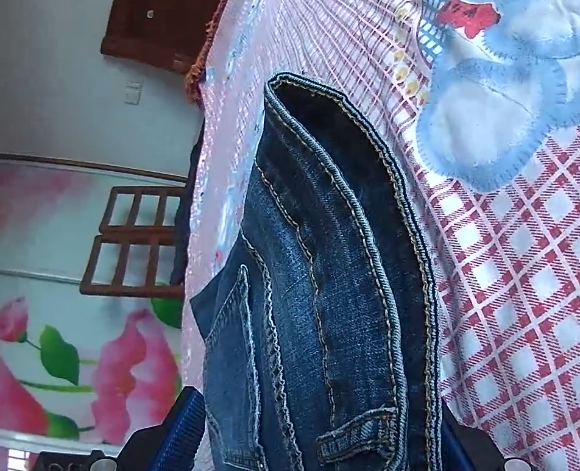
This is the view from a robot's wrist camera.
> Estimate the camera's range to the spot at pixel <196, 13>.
It's about 161 centimetres away.
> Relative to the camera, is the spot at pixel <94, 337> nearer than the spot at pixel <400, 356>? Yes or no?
no
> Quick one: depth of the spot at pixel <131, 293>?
139 centimetres, roughly.
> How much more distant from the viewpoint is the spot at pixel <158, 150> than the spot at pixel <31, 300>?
Around 79 centimetres, I think.
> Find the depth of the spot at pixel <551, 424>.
Depth: 7 centimetres.
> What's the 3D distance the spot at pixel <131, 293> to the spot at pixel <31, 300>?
It comes to 64 centimetres.
